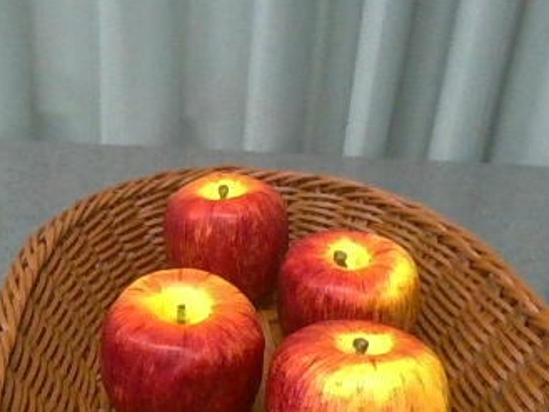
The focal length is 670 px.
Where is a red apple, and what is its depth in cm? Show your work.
Pixel: (337, 272)
Edges: (278, 283), (418, 279)
Apparent span = √((418 − 278)² + (283 − 279)²) = 140 px
Actual span ≈ 6.5 cm
Distance = focal length × actual span ÷ apparent span = 670 × 6.5 ÷ 140 = 31.1 cm
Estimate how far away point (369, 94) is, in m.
0.63
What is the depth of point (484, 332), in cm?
31.0
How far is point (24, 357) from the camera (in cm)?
27.3
